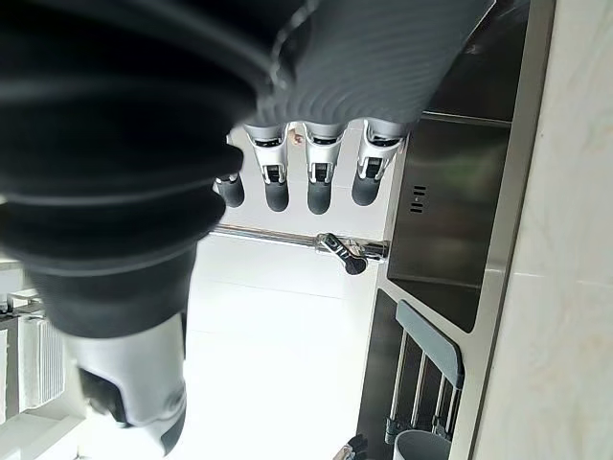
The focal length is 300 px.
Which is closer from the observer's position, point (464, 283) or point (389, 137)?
point (389, 137)

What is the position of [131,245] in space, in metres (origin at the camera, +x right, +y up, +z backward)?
(-0.026, 0.000, -0.049)

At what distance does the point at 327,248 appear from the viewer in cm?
53.5

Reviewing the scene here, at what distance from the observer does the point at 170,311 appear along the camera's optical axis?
0.061 meters

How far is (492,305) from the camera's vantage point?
219mm

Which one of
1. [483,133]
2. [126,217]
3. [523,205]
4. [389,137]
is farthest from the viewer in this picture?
[483,133]

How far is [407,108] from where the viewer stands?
85 millimetres

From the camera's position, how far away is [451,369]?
0.873 feet

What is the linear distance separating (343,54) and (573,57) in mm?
198

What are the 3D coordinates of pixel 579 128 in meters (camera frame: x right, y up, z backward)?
(0.156, 0.064, -0.159)

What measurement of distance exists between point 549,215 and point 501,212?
0.045 metres

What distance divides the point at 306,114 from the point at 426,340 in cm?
31.6

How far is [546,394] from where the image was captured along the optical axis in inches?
6.19

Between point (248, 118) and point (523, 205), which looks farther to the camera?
point (523, 205)

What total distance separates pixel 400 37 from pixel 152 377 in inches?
3.36

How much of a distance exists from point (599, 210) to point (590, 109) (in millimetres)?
56

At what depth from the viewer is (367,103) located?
79 mm

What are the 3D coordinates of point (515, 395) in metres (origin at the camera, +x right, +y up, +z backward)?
(0.136, -0.090, -0.182)

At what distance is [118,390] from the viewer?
2.40 inches

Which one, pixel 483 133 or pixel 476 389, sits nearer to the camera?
pixel 476 389

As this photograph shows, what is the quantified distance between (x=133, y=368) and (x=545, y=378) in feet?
0.657

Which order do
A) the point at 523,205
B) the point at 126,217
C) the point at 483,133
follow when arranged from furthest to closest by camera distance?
the point at 483,133, the point at 523,205, the point at 126,217

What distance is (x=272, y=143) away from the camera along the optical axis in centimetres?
14.0
